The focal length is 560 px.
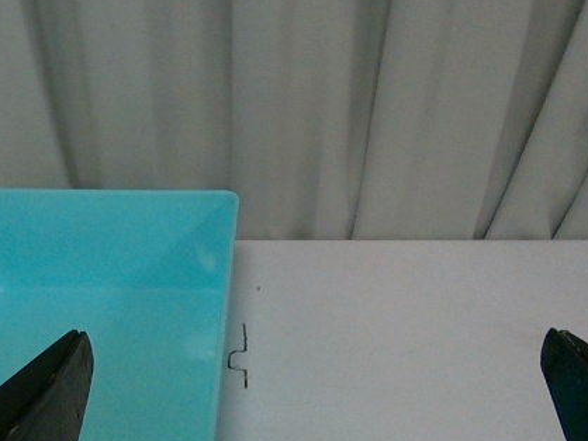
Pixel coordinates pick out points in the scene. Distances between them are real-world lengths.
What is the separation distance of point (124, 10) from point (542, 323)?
455 millimetres

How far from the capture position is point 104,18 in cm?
45.8

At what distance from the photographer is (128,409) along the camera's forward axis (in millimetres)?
403

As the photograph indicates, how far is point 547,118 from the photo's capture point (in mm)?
529

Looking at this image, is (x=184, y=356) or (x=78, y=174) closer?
(x=184, y=356)

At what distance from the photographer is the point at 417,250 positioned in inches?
23.79

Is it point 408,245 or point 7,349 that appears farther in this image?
point 408,245

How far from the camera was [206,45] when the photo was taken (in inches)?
18.93

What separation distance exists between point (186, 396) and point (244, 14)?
30.7 centimetres

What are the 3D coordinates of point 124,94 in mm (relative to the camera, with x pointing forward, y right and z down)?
(495, -152, -113)

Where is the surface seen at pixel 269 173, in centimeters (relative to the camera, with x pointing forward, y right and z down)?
(55.4, -2.5, -4.6)

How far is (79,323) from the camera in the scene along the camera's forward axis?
0.477 m

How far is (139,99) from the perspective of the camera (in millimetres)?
498

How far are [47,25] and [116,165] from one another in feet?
0.454

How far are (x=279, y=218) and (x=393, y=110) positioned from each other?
163mm

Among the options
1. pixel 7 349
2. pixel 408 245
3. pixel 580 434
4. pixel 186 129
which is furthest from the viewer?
pixel 408 245

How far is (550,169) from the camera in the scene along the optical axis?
0.569m
